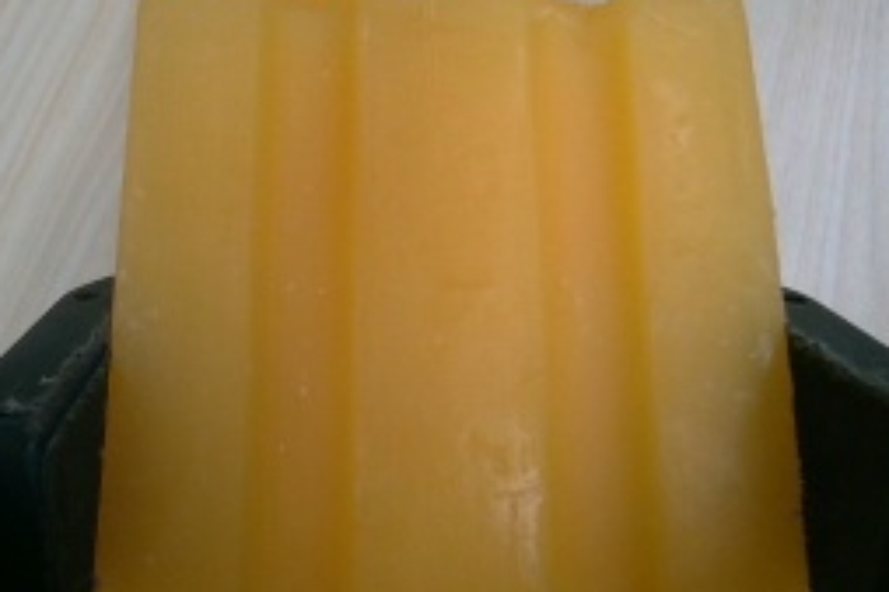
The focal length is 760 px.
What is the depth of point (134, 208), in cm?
7.8
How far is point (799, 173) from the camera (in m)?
0.192
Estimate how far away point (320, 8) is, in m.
0.082
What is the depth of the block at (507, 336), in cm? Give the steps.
Physical size ≈ 6.7 cm
Edges: (117, 336), (785, 336)
Apparent size = 785 - 117 = 668 px
Distance from the camera = focal length * physical size / apparent size = 760 * 6.7 / 668 = 7.6 cm
